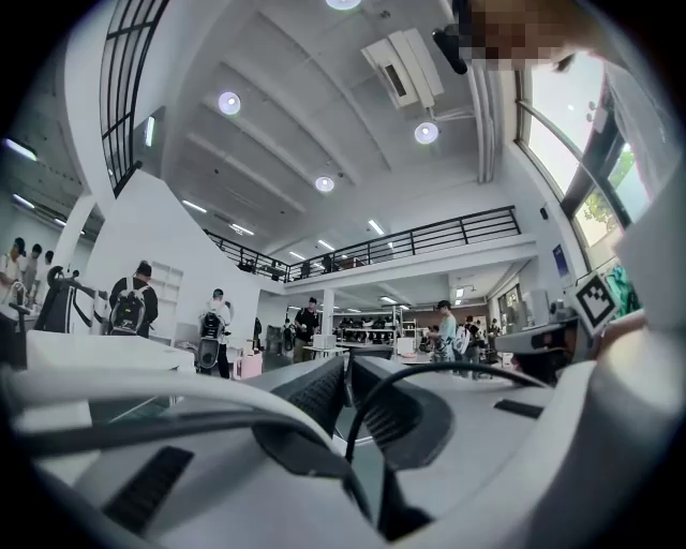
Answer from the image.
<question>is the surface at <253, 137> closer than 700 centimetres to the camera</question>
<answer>Yep</answer>
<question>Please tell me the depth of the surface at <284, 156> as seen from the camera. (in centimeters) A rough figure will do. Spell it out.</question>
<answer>Four hundred thirty-three centimetres</answer>
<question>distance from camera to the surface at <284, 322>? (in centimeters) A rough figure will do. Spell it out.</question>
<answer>Seven hundred thirty-five centimetres</answer>
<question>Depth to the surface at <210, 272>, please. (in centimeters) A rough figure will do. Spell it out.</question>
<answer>Three hundred four centimetres</answer>
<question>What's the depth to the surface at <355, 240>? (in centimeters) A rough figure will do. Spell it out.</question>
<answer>Seven hundred fifty-nine centimetres</answer>
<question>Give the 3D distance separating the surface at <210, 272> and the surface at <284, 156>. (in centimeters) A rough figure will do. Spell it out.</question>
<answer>Four hundred eighteen centimetres</answer>
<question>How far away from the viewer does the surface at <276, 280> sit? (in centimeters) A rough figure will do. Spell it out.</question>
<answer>Six hundred seventy centimetres</answer>
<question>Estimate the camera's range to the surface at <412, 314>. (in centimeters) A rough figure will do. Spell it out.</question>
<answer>Seven hundred sixteen centimetres</answer>
